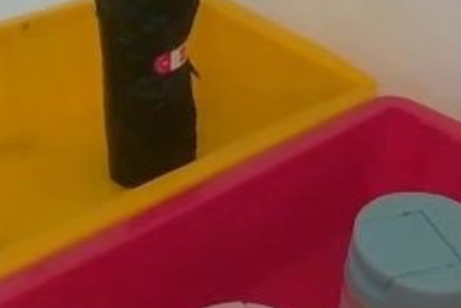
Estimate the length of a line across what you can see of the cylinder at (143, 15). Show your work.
Real size ≈ 4.5 cm
Edge pixels: (98, 20), (196, 11)
Size in the image = √((196 − 98)² + (20 − 11)²) = 98 px
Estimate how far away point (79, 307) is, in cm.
25.0
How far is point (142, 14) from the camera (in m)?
0.309
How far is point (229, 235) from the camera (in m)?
0.289
